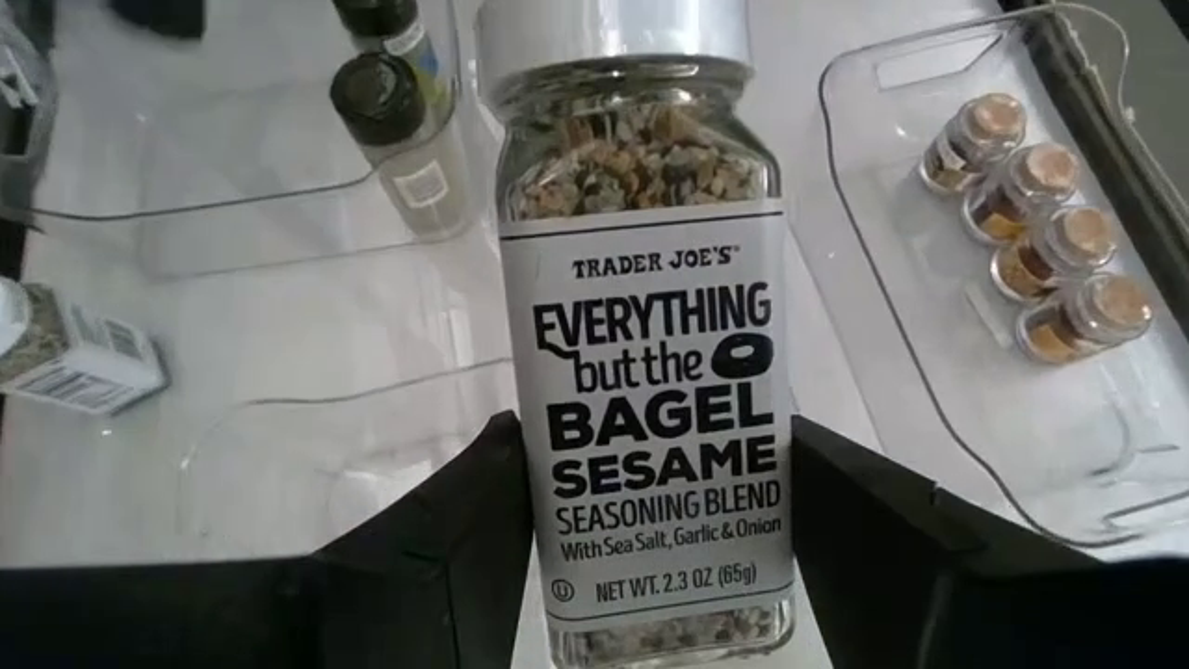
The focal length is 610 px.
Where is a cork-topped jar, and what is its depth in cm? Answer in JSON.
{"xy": [1030, 184], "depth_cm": 33.9}
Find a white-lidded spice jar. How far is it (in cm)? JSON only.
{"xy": [641, 207], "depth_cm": 8.2}
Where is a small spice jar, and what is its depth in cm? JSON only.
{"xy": [979, 136], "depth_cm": 35.1}
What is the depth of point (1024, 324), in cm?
36.2
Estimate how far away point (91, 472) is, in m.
0.351
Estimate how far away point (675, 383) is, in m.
0.086
